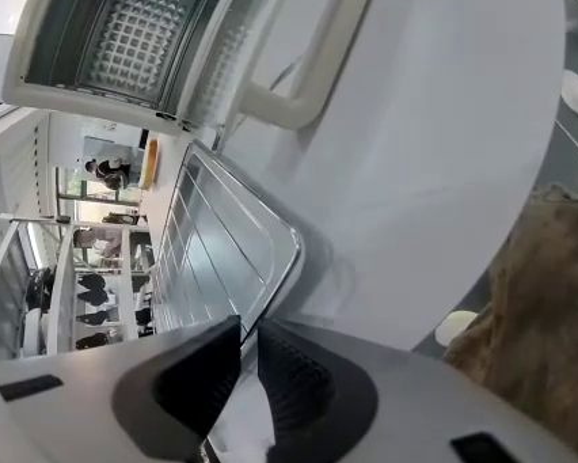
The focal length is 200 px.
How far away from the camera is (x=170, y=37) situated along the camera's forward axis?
298mm

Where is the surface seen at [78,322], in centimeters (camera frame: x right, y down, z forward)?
(-160.2, 75.5, 102.0)

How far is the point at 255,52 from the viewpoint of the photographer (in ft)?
0.23

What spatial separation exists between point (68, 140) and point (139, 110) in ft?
15.44

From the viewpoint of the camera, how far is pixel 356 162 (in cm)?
9.7

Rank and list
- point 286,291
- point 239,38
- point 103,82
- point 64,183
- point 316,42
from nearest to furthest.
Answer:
point 316,42 < point 286,291 < point 239,38 < point 103,82 < point 64,183

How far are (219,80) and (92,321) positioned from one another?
194.9 centimetres

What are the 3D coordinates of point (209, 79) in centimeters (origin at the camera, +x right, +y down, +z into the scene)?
(-10.4, -21.4, 23.0)

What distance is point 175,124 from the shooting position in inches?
9.40

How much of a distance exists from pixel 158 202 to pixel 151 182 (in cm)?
9.2

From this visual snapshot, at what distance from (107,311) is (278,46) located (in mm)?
2051

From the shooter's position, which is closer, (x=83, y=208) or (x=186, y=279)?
(x=186, y=279)

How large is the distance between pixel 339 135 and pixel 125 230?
1.76 metres

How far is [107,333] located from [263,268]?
73.83 inches

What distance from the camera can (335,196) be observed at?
0.341 ft

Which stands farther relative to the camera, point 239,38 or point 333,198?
point 239,38

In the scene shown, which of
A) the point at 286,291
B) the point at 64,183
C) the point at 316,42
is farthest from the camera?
the point at 64,183

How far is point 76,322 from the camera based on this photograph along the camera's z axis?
1.01 m

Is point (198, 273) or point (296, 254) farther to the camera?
point (198, 273)

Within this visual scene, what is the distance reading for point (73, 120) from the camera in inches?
85.80

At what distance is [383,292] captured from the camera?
0.279 feet

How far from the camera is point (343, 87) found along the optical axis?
0.10 metres

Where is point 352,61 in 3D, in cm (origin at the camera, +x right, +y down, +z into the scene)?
(3.9, -9.4, 9.5)
